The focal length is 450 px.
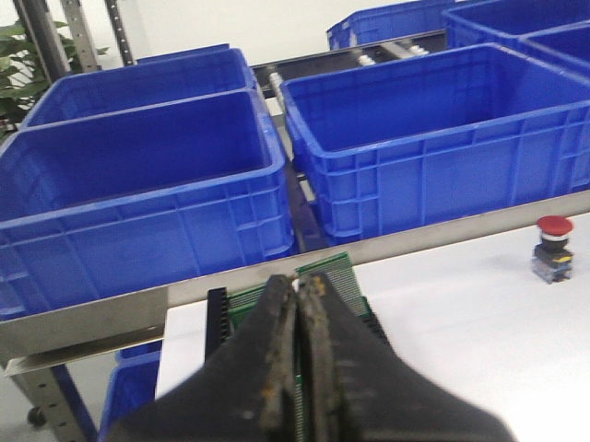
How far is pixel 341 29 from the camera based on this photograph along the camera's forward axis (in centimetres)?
200.8

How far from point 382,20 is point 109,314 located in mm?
1566

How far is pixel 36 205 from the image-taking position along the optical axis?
0.775 meters

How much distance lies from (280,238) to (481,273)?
26.8 centimetres

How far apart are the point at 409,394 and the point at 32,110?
0.987 meters

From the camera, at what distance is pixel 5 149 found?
72.4 centimetres

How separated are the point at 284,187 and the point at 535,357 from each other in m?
0.343

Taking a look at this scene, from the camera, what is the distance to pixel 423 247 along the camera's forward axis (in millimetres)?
664

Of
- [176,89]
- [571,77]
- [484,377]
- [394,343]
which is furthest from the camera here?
[176,89]

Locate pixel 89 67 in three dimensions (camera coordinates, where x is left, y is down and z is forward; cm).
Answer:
(67.7, -43.8, 149.9)

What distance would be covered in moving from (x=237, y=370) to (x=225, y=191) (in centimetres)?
50.2

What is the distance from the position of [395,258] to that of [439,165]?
146 millimetres

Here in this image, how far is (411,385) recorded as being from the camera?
0.066 meters

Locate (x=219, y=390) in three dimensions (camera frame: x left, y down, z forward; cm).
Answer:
(1.1, 2.6, 6.3)

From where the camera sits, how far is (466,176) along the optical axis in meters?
0.630

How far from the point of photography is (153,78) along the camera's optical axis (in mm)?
1069

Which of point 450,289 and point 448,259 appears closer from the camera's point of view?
point 450,289

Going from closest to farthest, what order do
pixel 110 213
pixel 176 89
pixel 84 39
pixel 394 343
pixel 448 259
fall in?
pixel 394 343
pixel 110 213
pixel 448 259
pixel 176 89
pixel 84 39

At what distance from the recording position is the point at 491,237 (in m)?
0.662

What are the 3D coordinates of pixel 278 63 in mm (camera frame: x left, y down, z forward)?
(55, -445, 1466)

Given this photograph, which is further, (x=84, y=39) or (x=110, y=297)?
(x=84, y=39)

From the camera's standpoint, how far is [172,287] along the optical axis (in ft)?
2.046

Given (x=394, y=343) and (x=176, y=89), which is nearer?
(x=394, y=343)
